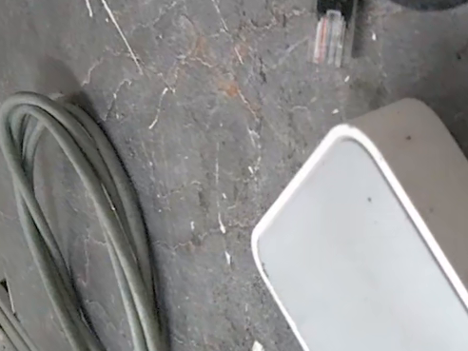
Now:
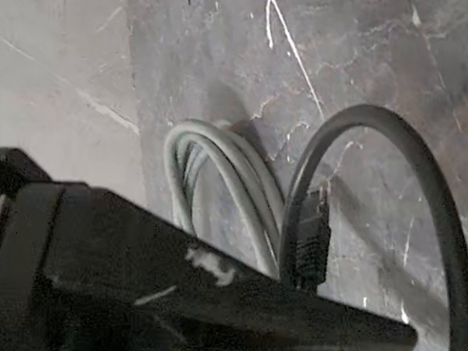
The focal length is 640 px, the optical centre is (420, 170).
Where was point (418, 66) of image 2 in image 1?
[207, 15]
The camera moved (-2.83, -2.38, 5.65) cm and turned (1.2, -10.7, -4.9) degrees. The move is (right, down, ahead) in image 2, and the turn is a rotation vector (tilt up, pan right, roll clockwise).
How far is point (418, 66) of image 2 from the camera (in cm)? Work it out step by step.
In image 1: (207, 15)
Lens distortion: small, but non-square pixels can throw off triangulation
Depth: about 19.0 cm
